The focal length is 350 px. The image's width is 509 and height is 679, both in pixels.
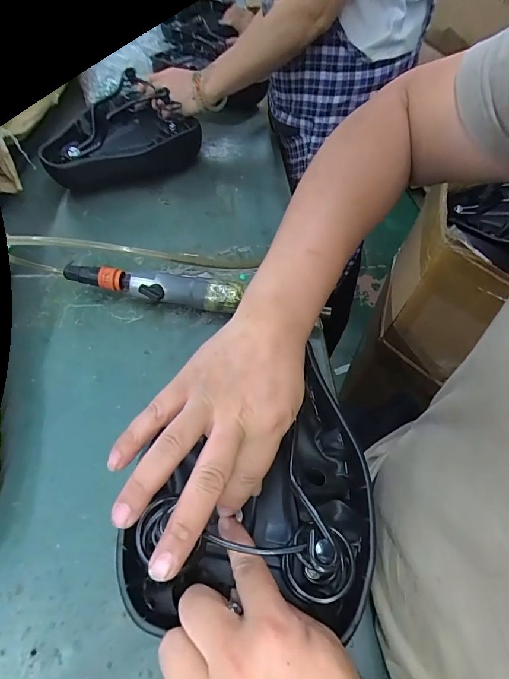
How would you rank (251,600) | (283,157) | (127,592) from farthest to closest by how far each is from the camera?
(283,157) → (127,592) → (251,600)

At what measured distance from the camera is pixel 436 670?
0.727ft

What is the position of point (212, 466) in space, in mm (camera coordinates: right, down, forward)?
(-25, 74, 208)

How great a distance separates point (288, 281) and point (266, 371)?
7.4cm

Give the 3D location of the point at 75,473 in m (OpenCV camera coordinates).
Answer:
(-0.174, 0.130, 0.346)

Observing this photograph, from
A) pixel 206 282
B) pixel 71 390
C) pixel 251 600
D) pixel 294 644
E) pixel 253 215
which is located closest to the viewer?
pixel 294 644

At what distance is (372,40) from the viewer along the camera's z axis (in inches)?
18.37

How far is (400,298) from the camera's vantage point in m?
0.64

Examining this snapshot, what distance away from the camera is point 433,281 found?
49.3 cm

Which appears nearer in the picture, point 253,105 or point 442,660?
point 442,660

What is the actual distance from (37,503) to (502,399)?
385 mm

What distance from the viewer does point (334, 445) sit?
1.028 feet

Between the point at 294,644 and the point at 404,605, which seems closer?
the point at 294,644

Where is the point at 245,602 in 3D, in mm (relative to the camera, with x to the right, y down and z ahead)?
(-5, 154, 208)

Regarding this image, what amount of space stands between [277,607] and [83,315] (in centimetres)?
38.8

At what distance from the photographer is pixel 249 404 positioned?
0.23m

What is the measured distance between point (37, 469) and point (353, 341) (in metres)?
1.14

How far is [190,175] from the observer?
637 mm

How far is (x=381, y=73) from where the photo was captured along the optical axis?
0.51 m

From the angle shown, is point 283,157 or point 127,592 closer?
point 127,592

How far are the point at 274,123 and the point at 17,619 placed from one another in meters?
0.76

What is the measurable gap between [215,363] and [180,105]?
0.53 meters

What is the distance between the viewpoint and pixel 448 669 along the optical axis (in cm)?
21.1
